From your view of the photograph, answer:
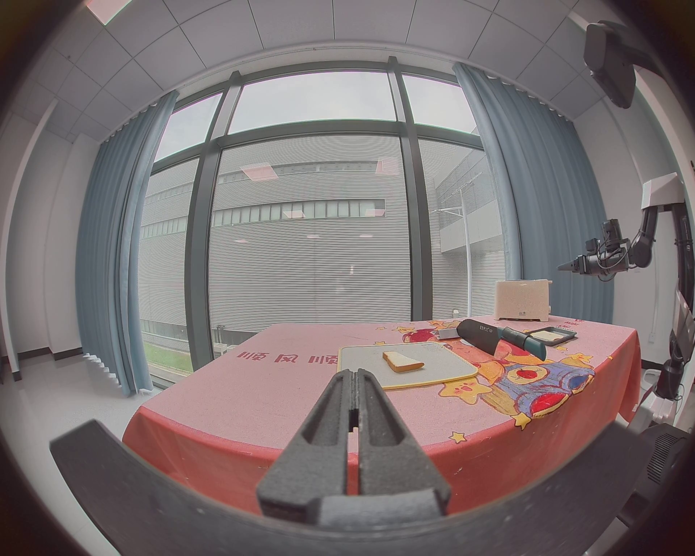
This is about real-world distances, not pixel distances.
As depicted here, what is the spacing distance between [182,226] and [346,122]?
1.392 m

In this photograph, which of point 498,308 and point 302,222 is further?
point 302,222

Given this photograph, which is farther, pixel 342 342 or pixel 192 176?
pixel 192 176

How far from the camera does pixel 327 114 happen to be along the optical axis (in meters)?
1.132

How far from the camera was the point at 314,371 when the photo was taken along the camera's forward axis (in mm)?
337

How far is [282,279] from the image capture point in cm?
111.5

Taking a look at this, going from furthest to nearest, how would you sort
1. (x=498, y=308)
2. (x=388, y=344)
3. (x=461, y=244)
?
(x=461, y=244) > (x=498, y=308) > (x=388, y=344)

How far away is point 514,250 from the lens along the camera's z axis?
924 mm

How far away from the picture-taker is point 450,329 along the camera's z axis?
500mm

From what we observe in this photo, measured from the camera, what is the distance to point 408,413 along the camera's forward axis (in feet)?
0.685

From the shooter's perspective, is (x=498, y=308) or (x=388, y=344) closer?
(x=388, y=344)

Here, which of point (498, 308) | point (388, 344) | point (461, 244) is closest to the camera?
point (388, 344)

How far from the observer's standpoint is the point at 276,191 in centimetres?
113.0

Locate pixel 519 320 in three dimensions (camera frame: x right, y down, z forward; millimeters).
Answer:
(671, 170, 585)

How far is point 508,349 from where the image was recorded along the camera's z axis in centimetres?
36.1

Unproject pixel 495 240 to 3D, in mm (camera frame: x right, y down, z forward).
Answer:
(1003, -255, 1094)

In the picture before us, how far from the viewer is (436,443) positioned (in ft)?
0.495

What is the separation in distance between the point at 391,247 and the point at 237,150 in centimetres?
134.1

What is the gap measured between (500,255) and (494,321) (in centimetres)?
72.7

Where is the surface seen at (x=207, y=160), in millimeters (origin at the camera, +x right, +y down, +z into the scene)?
(-1000, -837, 1030)

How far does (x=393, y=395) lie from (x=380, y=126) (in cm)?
148.3

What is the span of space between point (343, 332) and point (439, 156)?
4.307ft

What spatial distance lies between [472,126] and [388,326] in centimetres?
169.6
